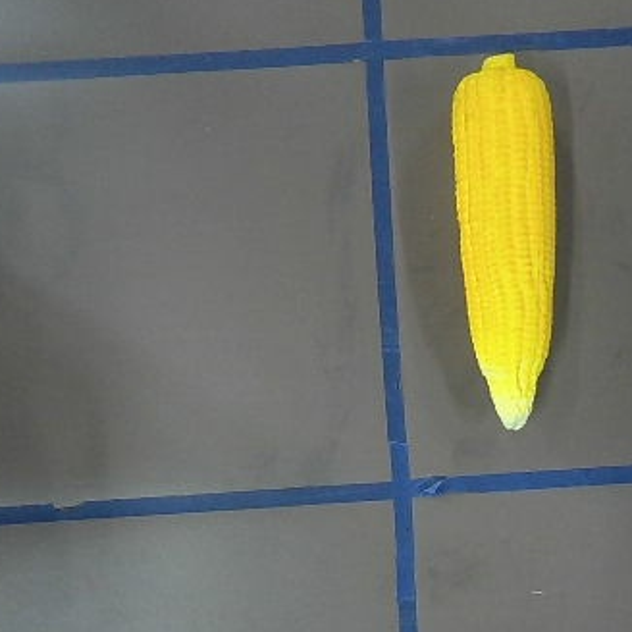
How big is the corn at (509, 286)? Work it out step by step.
True size ≈ 18.9 cm
Opposite edges: (499, 54), (516, 428)
Apparent size = √((516 - 499)² + (428 - 54)²) = 374 px
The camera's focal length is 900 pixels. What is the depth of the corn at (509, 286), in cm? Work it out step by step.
Depth = focal length · true size / apparent size = 900 · 18.9 / 374 = 45.5 cm
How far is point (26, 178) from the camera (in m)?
0.48
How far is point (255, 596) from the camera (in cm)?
49.1
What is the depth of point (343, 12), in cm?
48.0
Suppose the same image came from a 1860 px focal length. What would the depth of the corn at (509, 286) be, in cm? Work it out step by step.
Depth = focal length · true size / apparent size = 1860 · 18.9 / 374 = 94.0 cm
